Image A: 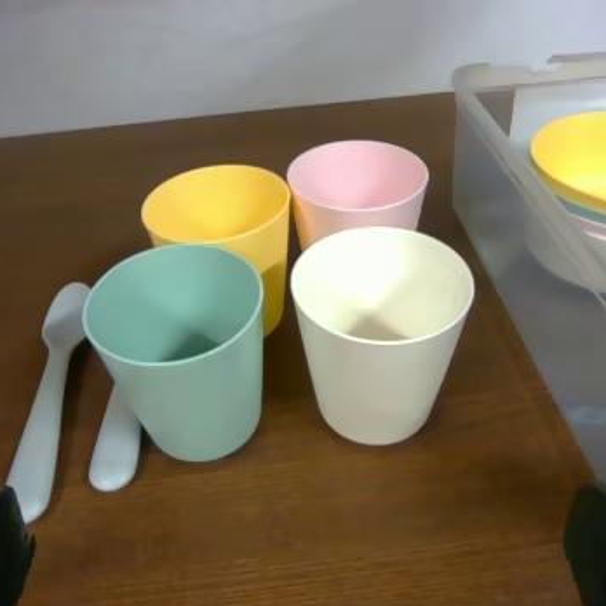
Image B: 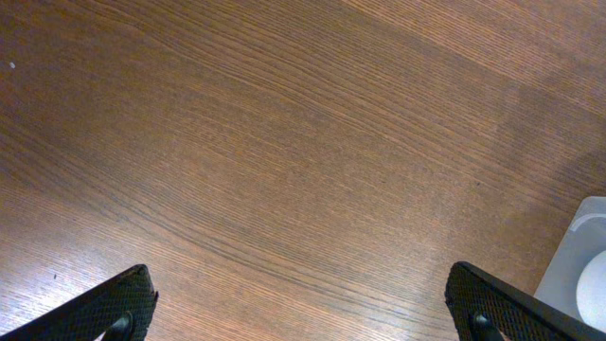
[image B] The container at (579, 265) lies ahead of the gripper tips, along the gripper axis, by 6.3 inches.
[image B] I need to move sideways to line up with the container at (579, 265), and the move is 10.8 inches right.
